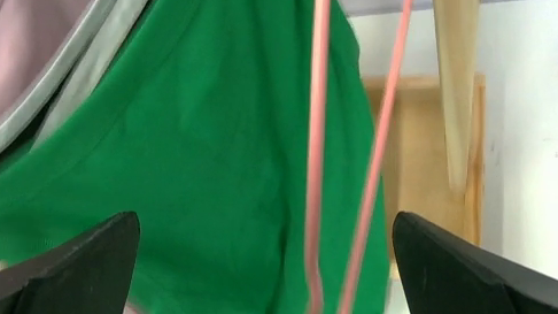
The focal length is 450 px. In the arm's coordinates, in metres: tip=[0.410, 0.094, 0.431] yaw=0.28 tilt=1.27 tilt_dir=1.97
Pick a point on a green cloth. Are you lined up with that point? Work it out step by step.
Green cloth: at (190, 137)
Going straight down, the gripper lands at: (400, 304)
Error right in the image ≈ -0.086 m
Error up in the image ≈ 0.082 m
Image right, in the arm's axes = (cos(yaw), sin(yaw)) = (cos(0.28), sin(0.28)) = (0.961, 0.276)
Image up, in the arm's axes = (-sin(yaw), cos(yaw)) = (-0.276, 0.961)
Move = error right × image right + error up × image up = -0.086 × (0.961, 0.276) + 0.082 × (-0.276, 0.961) = (-0.105, 0.055) m
Goal = tip + move = (0.410, 0.094) + (-0.105, 0.055) = (0.305, 0.149) m
Length of the move = √((-0.105)² + 0.055²) = 0.119 m
Lined up (within 0.02 m)? 0.119 ≥ 0.02, so no
